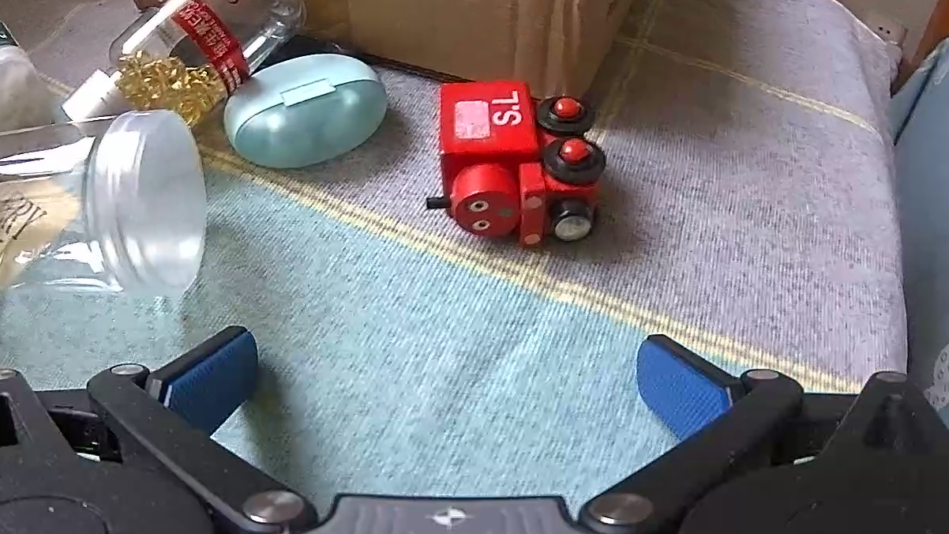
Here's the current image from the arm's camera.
In image coordinates, is the red toy train located right or left of the capsule bottle?
=> right
In the photo, is the teal case @ (308, 110) right or left of the red toy train?
=> left
Tell me if the red toy train is up or down from the capsule bottle in this photo.
=> down
Is the teal case @ (308, 110) narrow enough for the robot's fingers, which open to 3 cm?
=> no
